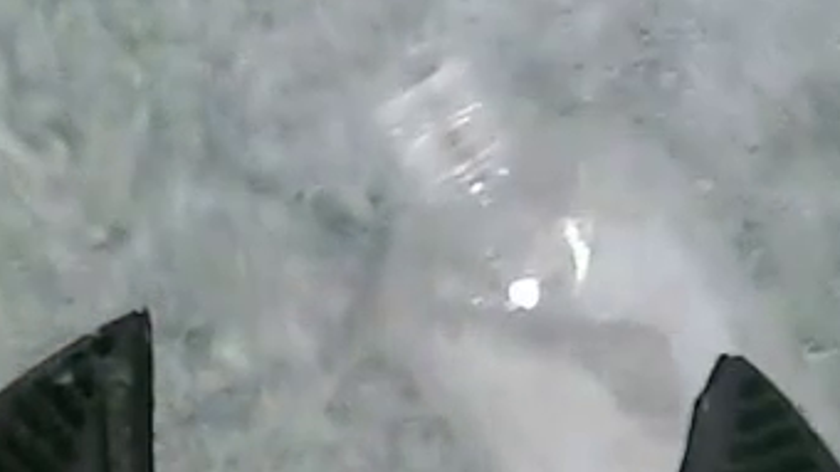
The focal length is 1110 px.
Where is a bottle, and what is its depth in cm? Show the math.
Pixel: (559, 305)
Endpoints: (451, 421), (706, 234)
Span in pixels = √((706 - 451)² + (421 - 234)²) = 316 px
Actual span ≈ 5.2 cm
Distance from the camera = focal length × actual span / span in pixels = 1110 × 5.2 / 316 = 18.3 cm
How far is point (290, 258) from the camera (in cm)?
17.8
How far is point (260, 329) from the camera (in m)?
0.184
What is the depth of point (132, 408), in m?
0.123
